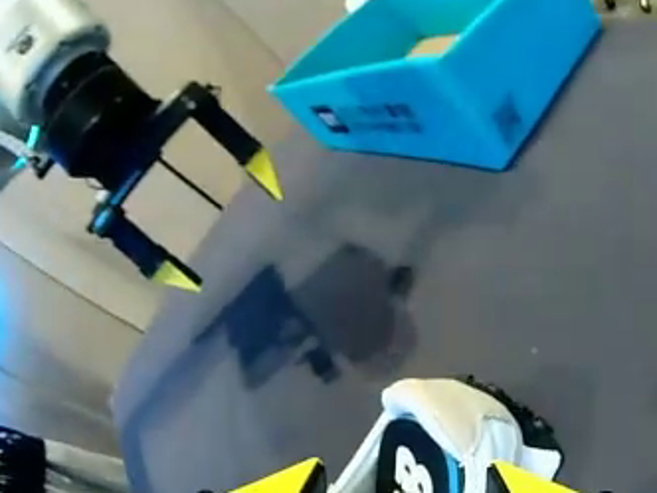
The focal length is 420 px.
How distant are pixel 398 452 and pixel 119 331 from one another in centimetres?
194.4

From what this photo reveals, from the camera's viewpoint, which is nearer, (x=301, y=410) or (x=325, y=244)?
(x=301, y=410)

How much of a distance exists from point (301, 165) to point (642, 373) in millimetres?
606

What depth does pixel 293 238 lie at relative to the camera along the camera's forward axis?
1.911 feet

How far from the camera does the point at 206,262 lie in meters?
0.76

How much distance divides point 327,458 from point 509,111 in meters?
0.37

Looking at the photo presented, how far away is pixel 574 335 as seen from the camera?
0.25 m

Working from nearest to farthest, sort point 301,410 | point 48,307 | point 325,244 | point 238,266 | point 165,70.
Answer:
point 301,410 < point 325,244 < point 238,266 < point 165,70 < point 48,307

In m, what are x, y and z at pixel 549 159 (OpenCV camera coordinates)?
(0.208, -0.091, 0.358)

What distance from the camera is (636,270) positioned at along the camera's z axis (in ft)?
0.79

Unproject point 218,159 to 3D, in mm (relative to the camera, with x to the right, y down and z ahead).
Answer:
(-442, -351, 1600)

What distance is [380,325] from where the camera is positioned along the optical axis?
380 mm

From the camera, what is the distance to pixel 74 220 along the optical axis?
148.6 cm

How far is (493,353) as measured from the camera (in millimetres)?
286

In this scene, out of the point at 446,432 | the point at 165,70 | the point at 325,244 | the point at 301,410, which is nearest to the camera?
the point at 446,432

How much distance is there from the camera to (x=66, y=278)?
161.9cm

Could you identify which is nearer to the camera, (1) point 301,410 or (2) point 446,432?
(2) point 446,432

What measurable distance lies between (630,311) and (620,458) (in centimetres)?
10.3

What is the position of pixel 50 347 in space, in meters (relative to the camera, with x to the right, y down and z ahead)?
(-1.310, 0.389, 1.575)

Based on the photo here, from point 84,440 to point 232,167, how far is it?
4.788 feet

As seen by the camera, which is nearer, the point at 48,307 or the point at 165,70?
the point at 165,70

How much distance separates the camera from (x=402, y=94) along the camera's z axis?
1.298 feet

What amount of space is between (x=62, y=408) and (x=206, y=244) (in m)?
1.48
